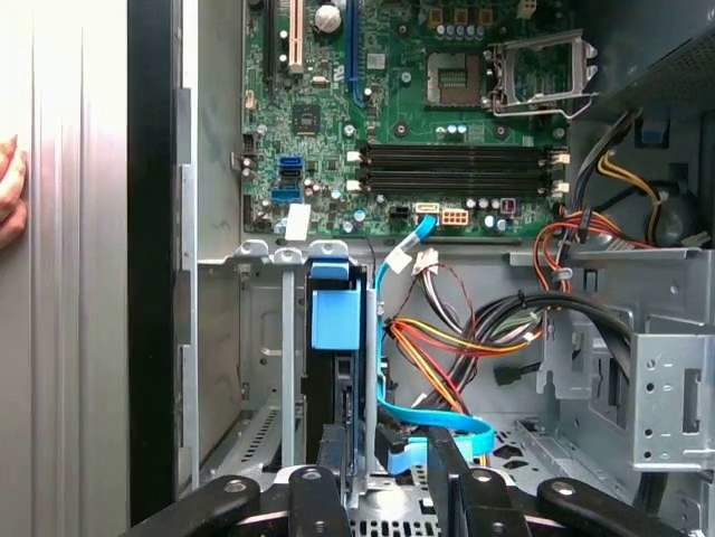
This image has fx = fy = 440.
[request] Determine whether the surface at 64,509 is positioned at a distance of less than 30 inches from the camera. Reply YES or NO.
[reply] YES.
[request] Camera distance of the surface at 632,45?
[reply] 26 centimetres.
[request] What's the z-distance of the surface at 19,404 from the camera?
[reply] 36 centimetres.
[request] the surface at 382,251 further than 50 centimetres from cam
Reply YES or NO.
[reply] NO.
